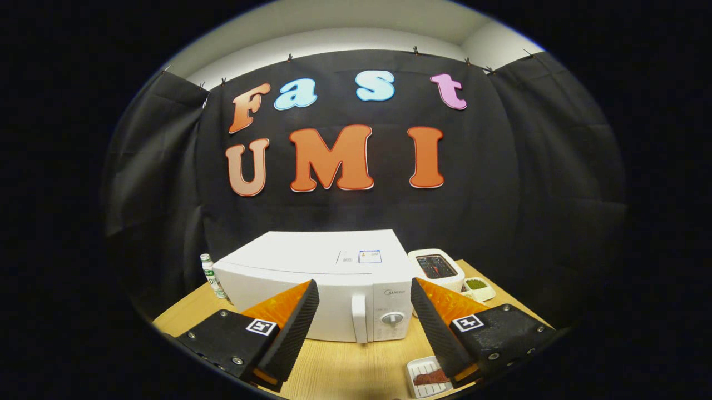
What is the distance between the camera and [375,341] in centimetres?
29.6

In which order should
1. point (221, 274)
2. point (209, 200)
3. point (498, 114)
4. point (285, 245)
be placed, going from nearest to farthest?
1. point (221, 274)
2. point (285, 245)
3. point (498, 114)
4. point (209, 200)

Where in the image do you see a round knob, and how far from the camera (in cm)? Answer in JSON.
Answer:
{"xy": [392, 318], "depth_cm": 24.7}

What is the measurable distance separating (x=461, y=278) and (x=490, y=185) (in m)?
0.593

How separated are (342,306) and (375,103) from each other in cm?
80.7

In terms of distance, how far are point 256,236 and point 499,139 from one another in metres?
1.318

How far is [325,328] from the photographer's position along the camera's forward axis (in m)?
0.285

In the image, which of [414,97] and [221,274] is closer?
[221,274]

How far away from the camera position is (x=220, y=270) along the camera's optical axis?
0.256 meters

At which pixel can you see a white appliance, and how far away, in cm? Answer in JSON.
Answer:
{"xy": [436, 268], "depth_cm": 38.9}

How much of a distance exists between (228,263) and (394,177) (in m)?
0.631

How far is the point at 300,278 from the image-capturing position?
254 mm

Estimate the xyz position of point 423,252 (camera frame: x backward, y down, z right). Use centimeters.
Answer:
(-48.6, 14.8, 17.7)

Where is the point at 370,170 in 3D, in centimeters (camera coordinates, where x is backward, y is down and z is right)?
(-69.1, -16.3, 3.5)

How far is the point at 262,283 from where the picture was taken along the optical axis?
24.9 centimetres

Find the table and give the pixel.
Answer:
[345,367]

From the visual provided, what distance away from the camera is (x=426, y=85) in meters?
0.632

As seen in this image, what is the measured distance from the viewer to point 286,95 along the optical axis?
66.2 centimetres

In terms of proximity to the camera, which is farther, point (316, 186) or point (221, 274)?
point (316, 186)

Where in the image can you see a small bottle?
(212,276)

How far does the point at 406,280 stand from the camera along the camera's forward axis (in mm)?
243
